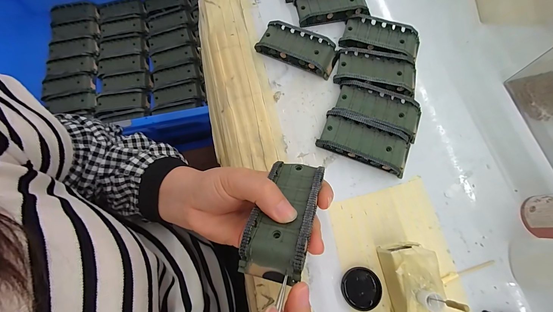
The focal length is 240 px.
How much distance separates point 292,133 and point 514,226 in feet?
0.814

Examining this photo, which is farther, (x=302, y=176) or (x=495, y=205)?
(x=495, y=205)

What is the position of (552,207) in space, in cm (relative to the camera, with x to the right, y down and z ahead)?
(25.7, 4.8, 22.9)

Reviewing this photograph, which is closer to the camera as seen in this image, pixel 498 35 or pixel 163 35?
pixel 498 35

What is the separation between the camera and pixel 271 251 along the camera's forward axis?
16.1 centimetres

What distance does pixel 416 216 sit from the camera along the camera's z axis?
10.00 inches

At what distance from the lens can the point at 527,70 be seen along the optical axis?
298mm

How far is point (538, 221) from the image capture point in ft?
0.784

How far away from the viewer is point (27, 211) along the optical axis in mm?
162

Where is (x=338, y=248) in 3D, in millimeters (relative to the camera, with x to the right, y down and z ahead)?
(62, 92, 244)

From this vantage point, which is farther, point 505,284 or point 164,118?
point 164,118

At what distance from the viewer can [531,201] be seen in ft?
0.816

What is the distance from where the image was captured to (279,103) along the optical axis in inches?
11.55

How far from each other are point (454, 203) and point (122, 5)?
70.9 centimetres

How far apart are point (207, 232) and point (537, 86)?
16.12 inches

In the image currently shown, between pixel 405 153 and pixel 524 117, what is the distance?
0.520ft

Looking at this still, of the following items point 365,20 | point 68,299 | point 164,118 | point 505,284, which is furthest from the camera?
point 164,118

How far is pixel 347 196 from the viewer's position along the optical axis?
260 millimetres

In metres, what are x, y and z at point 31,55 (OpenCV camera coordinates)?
(-0.591, -0.241, 0.590)

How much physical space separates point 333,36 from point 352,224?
24.0 centimetres

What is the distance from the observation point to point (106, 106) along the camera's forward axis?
0.473 m

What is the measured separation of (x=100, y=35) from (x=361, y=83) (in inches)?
22.07

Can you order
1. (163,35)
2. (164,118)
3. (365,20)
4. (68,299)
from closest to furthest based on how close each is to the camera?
(68,299) → (365,20) → (164,118) → (163,35)
